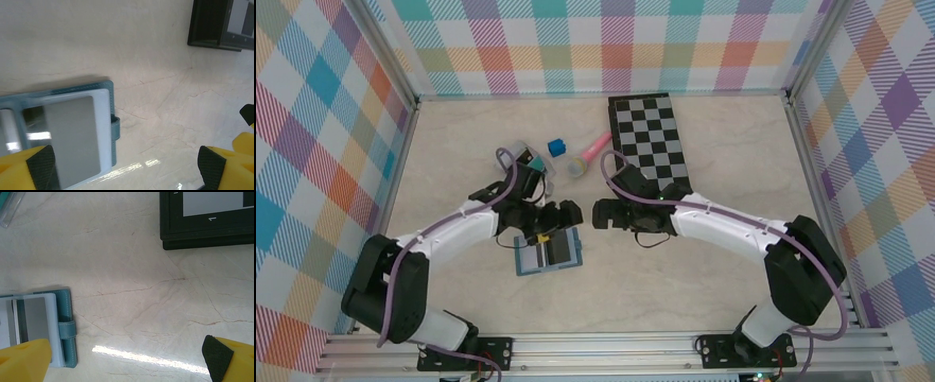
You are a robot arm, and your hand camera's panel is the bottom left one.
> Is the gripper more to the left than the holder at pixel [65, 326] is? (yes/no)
no
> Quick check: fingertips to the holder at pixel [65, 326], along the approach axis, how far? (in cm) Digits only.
8.5
